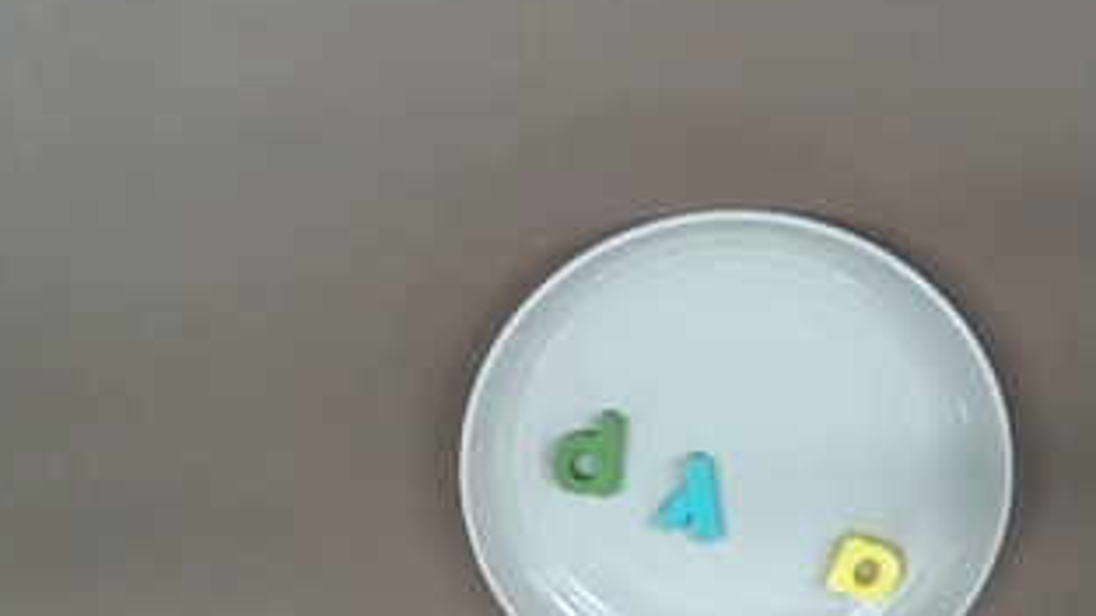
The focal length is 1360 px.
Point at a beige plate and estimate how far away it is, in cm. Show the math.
Location: (758, 313)
Edge pixels: (460, 469), (1013, 469)
Apparent size = 1013 - 460 = 553 px
True size: about 19.9 cm
Depth = focal length * true size / apparent size = 1360 * 19.9 / 553 = 48.9 cm
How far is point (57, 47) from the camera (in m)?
0.471
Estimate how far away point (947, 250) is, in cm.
48.3
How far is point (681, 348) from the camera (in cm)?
49.3
